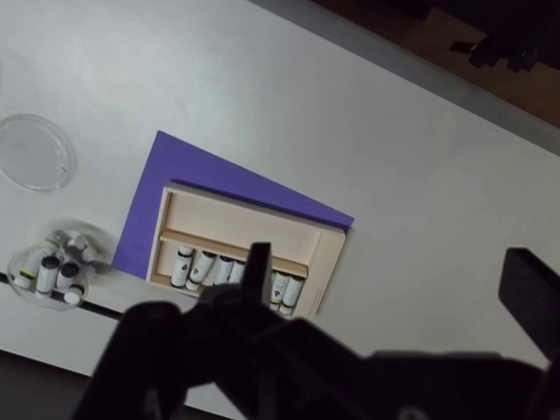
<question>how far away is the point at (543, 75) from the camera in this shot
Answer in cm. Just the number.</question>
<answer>123.9</answer>
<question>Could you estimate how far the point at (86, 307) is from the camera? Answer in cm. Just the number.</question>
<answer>78.4</answer>
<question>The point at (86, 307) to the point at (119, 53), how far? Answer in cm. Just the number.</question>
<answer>44.7</answer>
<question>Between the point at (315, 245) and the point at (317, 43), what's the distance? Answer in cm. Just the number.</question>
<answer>31.0</answer>
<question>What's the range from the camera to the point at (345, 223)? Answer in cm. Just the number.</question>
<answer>68.6</answer>
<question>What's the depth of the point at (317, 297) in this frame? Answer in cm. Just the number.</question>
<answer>71.8</answer>
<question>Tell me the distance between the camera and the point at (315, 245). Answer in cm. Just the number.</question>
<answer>70.1</answer>
